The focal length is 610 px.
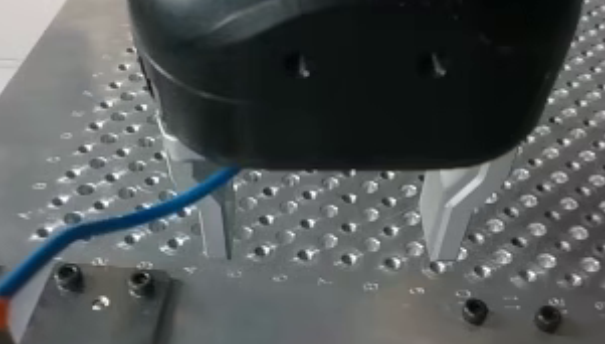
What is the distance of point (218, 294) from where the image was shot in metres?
0.26

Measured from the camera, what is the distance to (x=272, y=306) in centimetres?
25.5

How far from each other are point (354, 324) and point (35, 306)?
130mm

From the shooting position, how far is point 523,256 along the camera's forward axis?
0.28 m

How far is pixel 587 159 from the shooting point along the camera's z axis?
347 millimetres

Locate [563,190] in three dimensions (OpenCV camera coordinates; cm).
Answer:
(13.5, 1.0, 32.2)

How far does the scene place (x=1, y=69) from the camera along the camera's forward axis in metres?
1.56

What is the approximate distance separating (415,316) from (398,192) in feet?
0.25

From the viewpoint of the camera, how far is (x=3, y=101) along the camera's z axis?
1.141ft

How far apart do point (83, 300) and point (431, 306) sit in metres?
0.14

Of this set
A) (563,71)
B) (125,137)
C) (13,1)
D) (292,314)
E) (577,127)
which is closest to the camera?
(292,314)

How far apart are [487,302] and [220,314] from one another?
11.5cm

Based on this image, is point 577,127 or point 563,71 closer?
point 577,127

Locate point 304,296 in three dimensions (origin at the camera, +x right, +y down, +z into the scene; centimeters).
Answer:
(0.1, 5.4, 26.0)

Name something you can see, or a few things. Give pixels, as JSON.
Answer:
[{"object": "blue cable", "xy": [101, 226]}]

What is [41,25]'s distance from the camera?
148.9 centimetres

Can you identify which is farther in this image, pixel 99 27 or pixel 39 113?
pixel 99 27

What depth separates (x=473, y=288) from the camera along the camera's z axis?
26.9 centimetres
